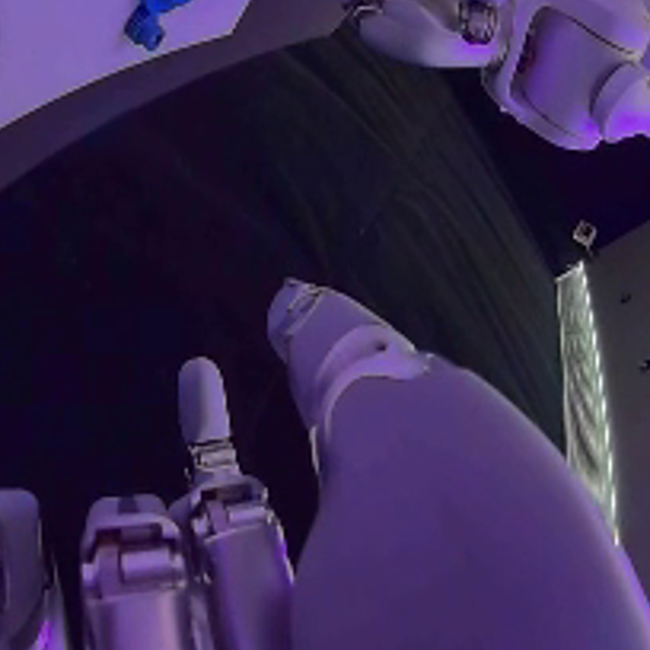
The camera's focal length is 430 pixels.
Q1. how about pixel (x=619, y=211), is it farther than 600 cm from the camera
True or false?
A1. False.

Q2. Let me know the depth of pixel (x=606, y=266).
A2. The camera sees pixel (x=606, y=266) at a depth of 2.456 m.

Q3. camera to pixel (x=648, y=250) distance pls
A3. Looking through the camera, pixel (x=648, y=250) is about 2.218 m away.

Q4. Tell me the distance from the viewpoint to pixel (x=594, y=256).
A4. From where the picture was taken, pixel (x=594, y=256) is about 2.624 m away.

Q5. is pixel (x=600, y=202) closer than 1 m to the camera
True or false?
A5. False.

